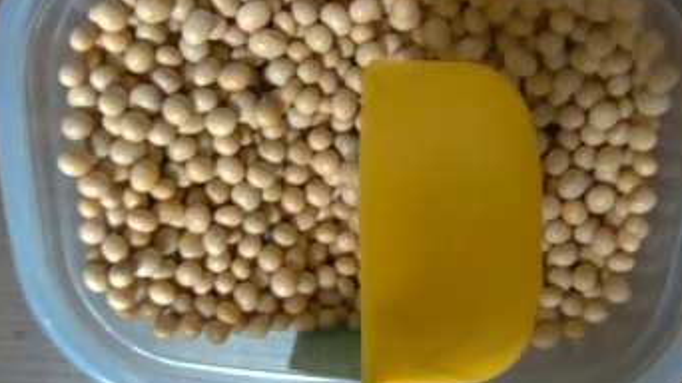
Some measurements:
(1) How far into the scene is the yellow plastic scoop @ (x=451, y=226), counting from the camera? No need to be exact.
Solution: 100 mm
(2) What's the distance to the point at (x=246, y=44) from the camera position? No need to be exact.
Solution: 156 mm
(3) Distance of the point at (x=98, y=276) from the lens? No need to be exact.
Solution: 158 mm
